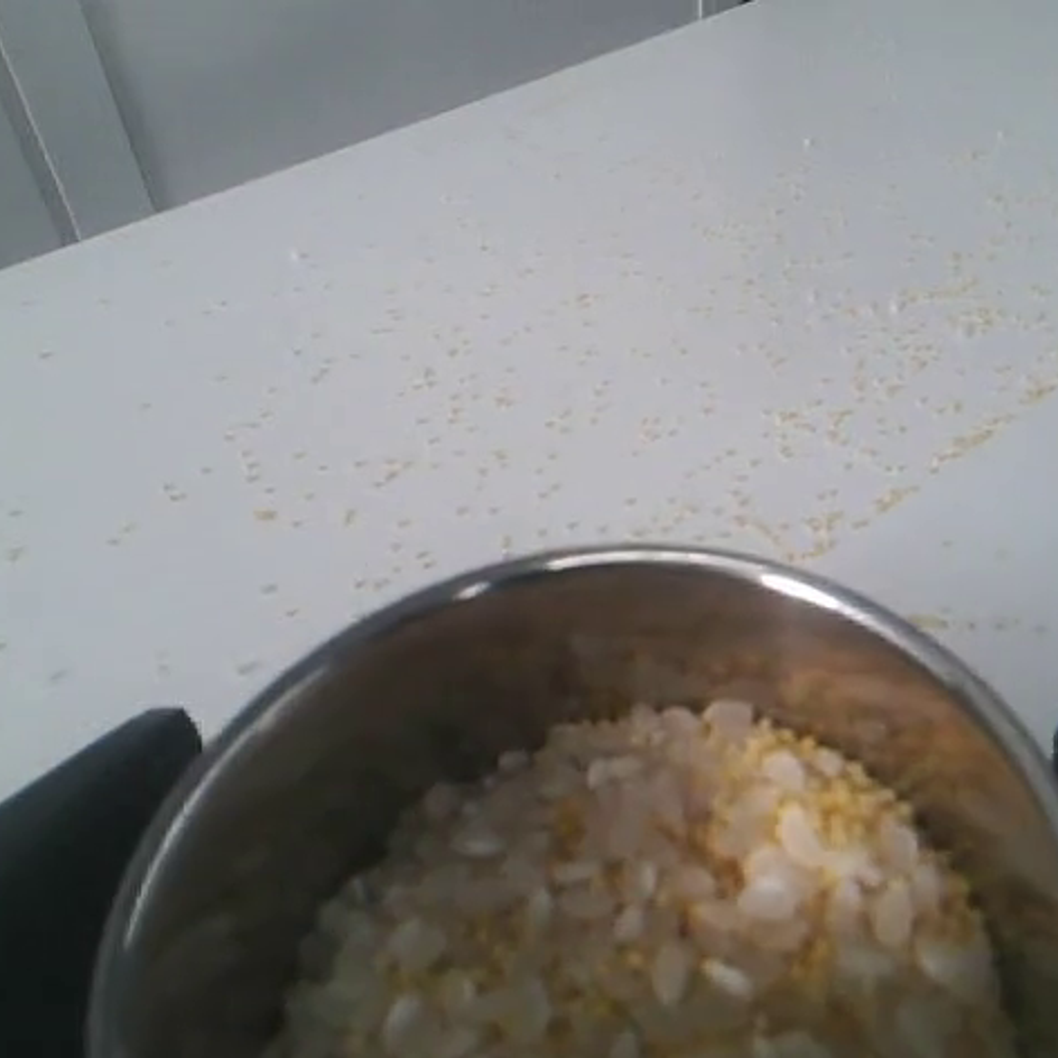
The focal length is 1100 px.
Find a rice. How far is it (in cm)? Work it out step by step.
Location: (673, 891)
Opposite edges: (344, 887), (967, 887)
Apparent size = 967 − 344 = 623 px
Actual size ≈ 6.1 cm
Distance from the camera = focal length × actual size ÷ apparent size = 1100 × 6.1 ÷ 623 = 10.8 cm
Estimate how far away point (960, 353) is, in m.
0.26
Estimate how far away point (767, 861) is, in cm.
10.5
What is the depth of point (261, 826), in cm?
10.4
